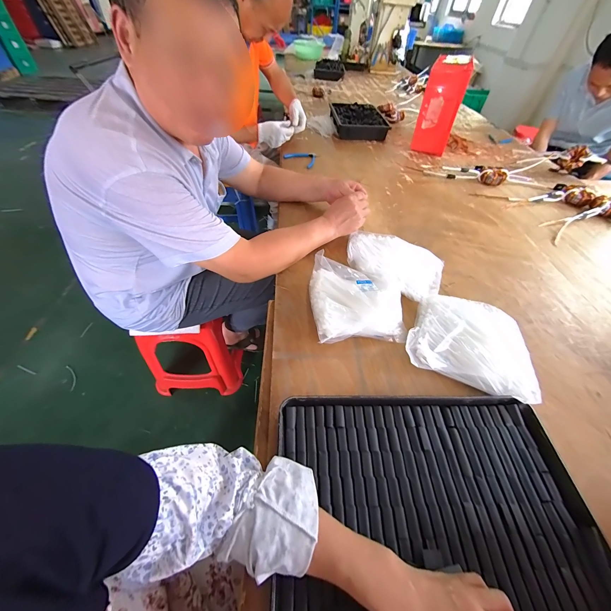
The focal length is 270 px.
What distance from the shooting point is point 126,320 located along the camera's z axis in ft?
2.342

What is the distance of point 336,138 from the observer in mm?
1268

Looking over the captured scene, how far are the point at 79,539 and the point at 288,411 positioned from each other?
0.264 m

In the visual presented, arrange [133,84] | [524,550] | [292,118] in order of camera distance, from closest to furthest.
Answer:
1. [524,550]
2. [133,84]
3. [292,118]

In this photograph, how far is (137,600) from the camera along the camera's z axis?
1.035 feet

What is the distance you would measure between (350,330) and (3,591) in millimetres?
447

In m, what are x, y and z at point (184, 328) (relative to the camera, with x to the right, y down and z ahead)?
(-0.378, 0.073, 0.852)

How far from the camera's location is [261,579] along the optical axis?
0.266m

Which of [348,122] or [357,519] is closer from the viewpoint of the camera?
[357,519]

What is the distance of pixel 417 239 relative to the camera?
2.454 ft

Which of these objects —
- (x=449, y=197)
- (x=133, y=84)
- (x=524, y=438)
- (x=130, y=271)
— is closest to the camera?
(x=524, y=438)

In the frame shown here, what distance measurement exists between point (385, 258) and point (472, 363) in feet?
0.937

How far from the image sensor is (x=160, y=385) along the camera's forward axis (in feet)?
3.767

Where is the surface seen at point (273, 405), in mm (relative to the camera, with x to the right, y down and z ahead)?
(-51, 160, 436)

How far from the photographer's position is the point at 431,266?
2.111 feet

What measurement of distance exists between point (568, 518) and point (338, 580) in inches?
11.74

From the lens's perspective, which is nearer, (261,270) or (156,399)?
(261,270)

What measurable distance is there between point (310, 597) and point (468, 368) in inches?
14.65

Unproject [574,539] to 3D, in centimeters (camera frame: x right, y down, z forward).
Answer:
(31.8, 27.7, 32.1)

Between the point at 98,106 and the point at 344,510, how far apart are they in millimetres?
688

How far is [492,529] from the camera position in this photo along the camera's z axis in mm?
320

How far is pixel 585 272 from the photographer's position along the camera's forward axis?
27.24 inches

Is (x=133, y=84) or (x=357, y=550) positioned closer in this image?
(x=357, y=550)
